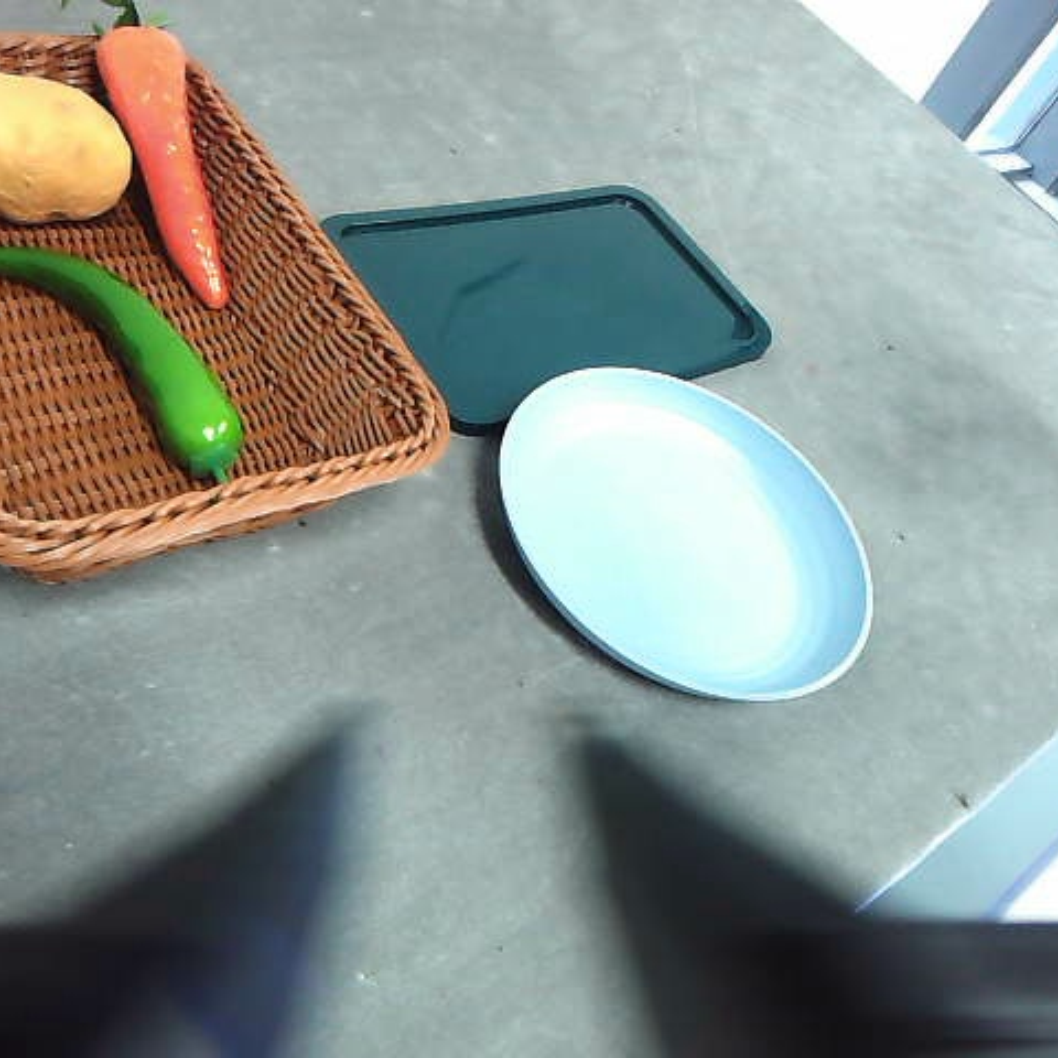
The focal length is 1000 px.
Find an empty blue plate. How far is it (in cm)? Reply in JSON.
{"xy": [682, 532], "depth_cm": 51.5}
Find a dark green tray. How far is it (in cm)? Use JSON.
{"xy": [549, 289], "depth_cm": 60.0}
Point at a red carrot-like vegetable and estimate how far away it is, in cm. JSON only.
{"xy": [166, 155], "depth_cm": 46.7}
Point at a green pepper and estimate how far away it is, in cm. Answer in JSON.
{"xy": [122, 340], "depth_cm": 41.6}
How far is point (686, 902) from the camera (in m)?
0.081
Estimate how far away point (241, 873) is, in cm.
8.6
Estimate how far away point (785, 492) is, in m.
0.553
